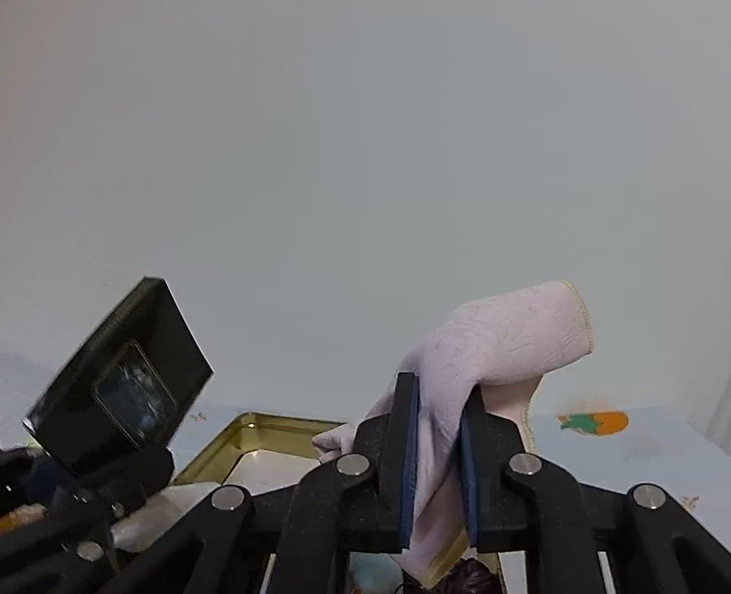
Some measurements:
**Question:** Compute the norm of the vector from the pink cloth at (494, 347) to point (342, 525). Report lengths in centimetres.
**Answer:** That's roughly 7.2 centimetres.

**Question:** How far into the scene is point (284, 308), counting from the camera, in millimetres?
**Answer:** Maybe 456 millimetres.

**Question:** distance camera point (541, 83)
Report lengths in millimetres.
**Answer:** It's roughly 373 millimetres from the lens.

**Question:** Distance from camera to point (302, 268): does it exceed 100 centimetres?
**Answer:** no

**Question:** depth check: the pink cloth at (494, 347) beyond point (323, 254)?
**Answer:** no

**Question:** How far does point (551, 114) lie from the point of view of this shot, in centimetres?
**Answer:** I'd estimate 38.0 centimetres.

